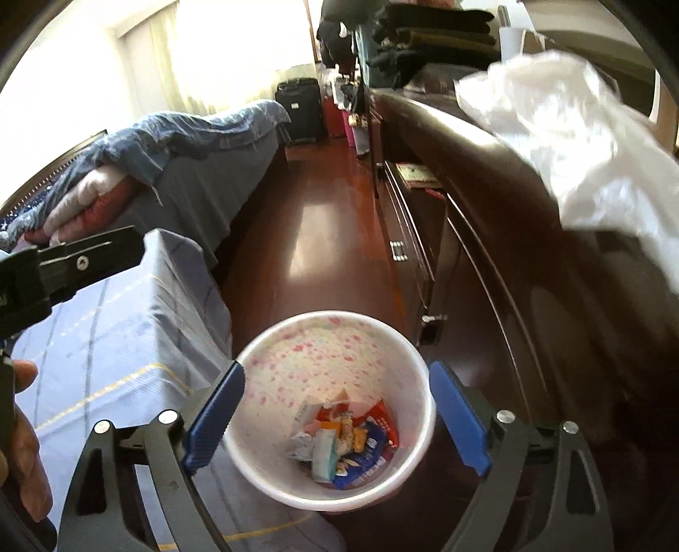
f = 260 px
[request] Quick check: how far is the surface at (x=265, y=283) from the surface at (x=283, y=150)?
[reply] I get 144 centimeters.
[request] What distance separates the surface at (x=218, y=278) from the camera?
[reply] Maybe 99 centimeters.
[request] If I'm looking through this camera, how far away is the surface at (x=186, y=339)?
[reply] Its depth is about 29 centimeters.
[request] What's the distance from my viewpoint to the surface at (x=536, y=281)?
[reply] Its depth is about 13 centimeters.
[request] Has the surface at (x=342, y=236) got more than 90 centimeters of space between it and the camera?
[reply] Yes
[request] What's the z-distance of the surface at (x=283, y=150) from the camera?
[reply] It's roughly 190 centimeters from the lens.
